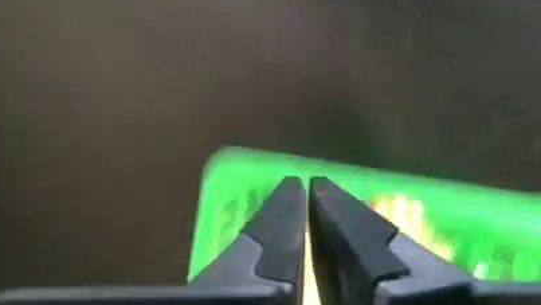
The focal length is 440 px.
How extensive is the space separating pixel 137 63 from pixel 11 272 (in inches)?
4.41

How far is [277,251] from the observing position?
0.068 m

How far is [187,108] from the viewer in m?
0.184

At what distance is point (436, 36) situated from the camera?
16.9 cm

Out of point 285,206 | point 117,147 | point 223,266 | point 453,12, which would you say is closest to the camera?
point 223,266

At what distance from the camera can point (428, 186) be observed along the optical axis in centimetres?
17.5

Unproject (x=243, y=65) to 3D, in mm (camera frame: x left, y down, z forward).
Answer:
(11, -36, 179)

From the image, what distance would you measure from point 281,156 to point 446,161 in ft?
0.216

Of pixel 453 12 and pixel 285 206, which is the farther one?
pixel 453 12

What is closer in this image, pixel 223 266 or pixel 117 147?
pixel 223 266

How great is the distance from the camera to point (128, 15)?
183 millimetres

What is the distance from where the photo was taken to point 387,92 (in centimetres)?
17.4

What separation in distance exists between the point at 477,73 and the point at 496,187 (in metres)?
0.046

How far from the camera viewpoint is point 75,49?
0.187 meters

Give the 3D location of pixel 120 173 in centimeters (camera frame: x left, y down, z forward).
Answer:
(6.5, 0.9, 19.1)

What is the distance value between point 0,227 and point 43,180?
3.1 centimetres

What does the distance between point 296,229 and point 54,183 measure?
0.508 ft

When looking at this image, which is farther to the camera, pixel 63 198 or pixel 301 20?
pixel 63 198

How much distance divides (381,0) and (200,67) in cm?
7.9

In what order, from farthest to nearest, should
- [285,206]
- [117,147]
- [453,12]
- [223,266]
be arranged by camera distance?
[117,147] → [453,12] → [285,206] → [223,266]

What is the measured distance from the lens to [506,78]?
16.8cm

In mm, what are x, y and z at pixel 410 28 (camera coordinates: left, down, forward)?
(-55, -49, 170)

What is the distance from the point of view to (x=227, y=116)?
18.2 cm
